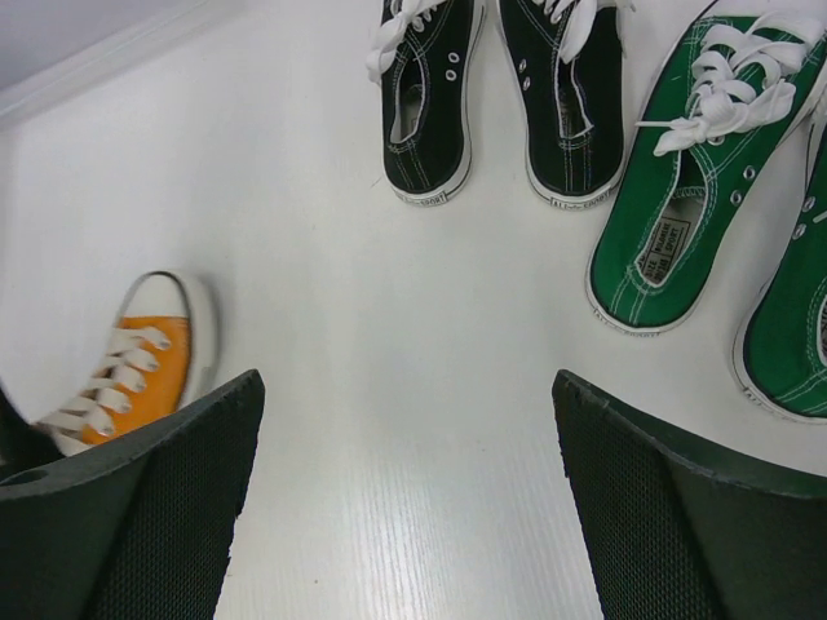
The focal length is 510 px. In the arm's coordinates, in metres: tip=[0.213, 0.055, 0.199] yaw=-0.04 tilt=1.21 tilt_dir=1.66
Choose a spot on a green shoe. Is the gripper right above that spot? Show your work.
Green shoe: pixel (742, 80)
Going straight down, the gripper lands at: (504, 433)
Gap right in the picture ≈ 0.150 m
Gap up in the picture ≈ 0.174 m
Picture right, in the arm's axes = (cos(yaw), sin(yaw)) = (cos(-0.04), sin(-0.04)) = (0.999, -0.040)
Picture up, in the arm's axes = (-sin(yaw), cos(yaw)) = (0.040, 0.999)
Move = gap right × picture right + gap up × picture up = 0.150 × (0.999, -0.040) + 0.174 × (0.040, 0.999) = (0.157, 0.168) m
Target = tip + move = (0.213, 0.055) + (0.157, 0.168) = (0.370, 0.223) m
Length of the move = √(0.157² + 0.168²) = 0.230 m
Lined up (within 0.02 m)? 0.230 ≥ 0.02, so no
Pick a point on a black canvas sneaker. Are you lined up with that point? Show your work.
Black canvas sneaker: pixel (427, 39)
Going straight down, the gripper lands at: (504, 433)
Gap right in the picture ≈ -0.025 m
Gap up in the picture ≈ 0.261 m
Picture right, in the arm's axes = (cos(yaw), sin(yaw)) = (cos(-0.04), sin(-0.04)) = (0.999, -0.040)
Picture up, in the arm's axes = (-sin(yaw), cos(yaw)) = (0.040, 0.999)
Move = gap right × picture right + gap up × picture up = -0.025 × (0.999, -0.040) + 0.261 × (0.040, 0.999) = (-0.015, 0.262) m
Target = tip + move = (0.213, 0.055) + (-0.015, 0.262) = (0.198, 0.317) m
Length of the move = √((-0.015)² + 0.262²) = 0.262 m
Lined up (within 0.02 m)? 0.262 ≥ 0.02, so no
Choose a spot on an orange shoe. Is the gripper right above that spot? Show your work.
Orange shoe: pixel (159, 362)
Going straight down, the gripper lands at: (504, 433)
Gap right in the picture ≈ -0.232 m
Gap up in the picture ≈ 0.053 m
Picture right, in the arm's axes = (cos(yaw), sin(yaw)) = (cos(-0.04), sin(-0.04)) = (0.999, -0.040)
Picture up, in the arm's axes = (-sin(yaw), cos(yaw)) = (0.040, 0.999)
Move = gap right × picture right + gap up × picture up = -0.232 × (0.999, -0.040) + 0.053 × (0.040, 0.999) = (-0.230, 0.062) m
Target = tip + move = (0.213, 0.055) + (-0.230, 0.062) = (-0.017, 0.117) m
Length of the move = √((-0.230)² + 0.062²) = 0.238 m
Lined up (within 0.02 m)? 0.238 ≥ 0.02, so no
